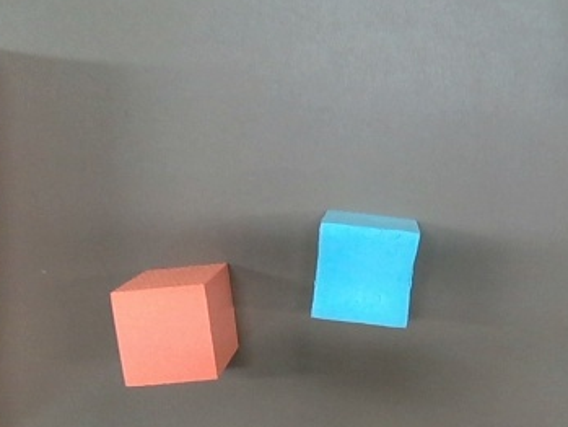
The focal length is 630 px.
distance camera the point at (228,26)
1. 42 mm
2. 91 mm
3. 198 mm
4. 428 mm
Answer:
4. 428 mm
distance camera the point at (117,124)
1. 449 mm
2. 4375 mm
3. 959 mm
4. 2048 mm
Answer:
1. 449 mm
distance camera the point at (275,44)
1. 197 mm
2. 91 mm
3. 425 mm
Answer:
3. 425 mm
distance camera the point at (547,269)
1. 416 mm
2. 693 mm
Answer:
1. 416 mm
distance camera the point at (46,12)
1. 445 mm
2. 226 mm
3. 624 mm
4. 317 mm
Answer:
1. 445 mm
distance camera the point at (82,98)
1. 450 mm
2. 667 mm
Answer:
1. 450 mm
